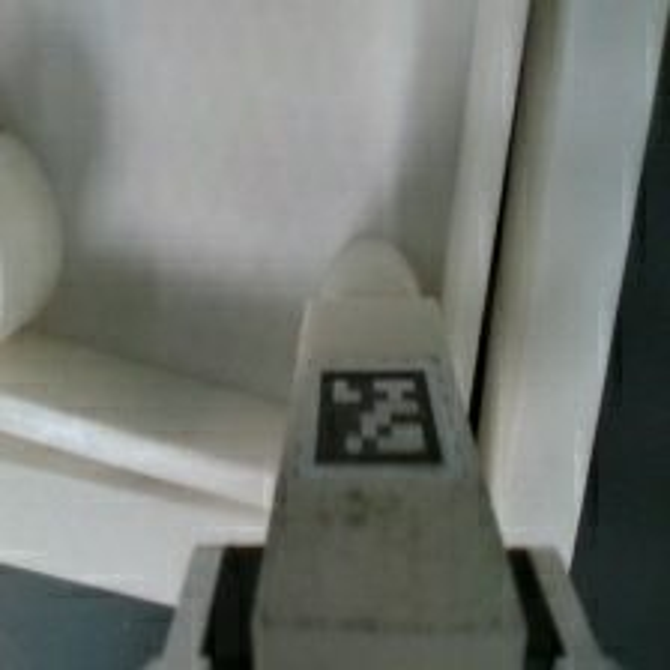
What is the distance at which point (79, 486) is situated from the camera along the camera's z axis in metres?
0.14

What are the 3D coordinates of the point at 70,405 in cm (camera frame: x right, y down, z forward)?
(-7.7, 1.2, 13.6)

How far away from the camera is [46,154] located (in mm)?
144

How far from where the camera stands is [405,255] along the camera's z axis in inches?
5.56

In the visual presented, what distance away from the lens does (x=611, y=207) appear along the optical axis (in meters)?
0.11

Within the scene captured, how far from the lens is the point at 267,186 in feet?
0.46

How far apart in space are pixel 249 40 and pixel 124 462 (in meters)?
0.08

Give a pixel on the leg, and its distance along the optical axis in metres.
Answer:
(372, 270), 0.134 metres

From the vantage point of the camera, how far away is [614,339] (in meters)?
0.14

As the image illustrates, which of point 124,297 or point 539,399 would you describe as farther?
point 124,297

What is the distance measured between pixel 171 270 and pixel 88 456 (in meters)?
0.04

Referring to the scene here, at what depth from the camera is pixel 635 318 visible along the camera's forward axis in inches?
5.57

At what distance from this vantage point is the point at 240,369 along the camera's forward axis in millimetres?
152

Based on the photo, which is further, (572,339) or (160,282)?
(160,282)

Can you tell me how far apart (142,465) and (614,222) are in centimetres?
12.9

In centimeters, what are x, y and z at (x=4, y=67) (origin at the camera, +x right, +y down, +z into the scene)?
(-10.0, -4.4, 14.0)

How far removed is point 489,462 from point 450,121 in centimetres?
5.4
